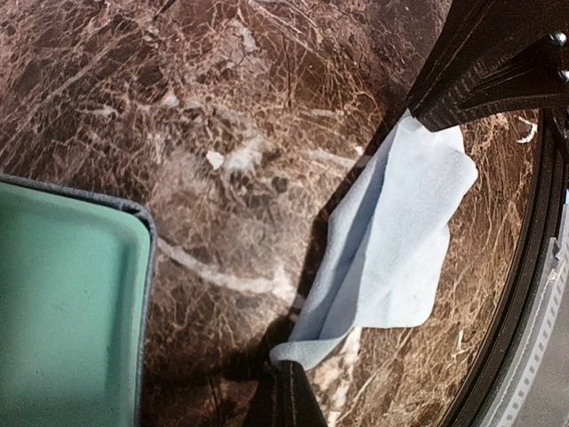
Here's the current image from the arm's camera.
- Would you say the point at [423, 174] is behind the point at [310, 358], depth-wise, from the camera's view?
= Yes
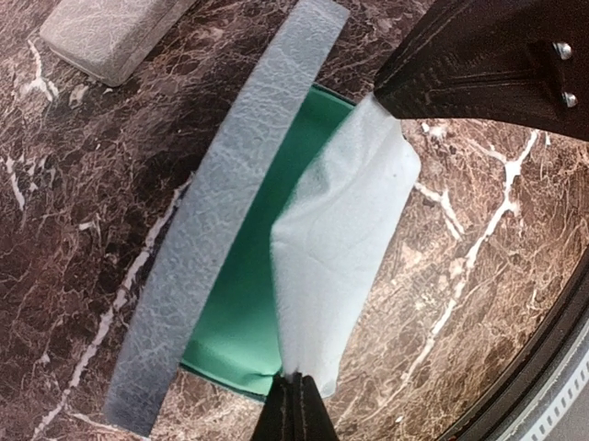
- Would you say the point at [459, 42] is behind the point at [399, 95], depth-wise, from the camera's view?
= No
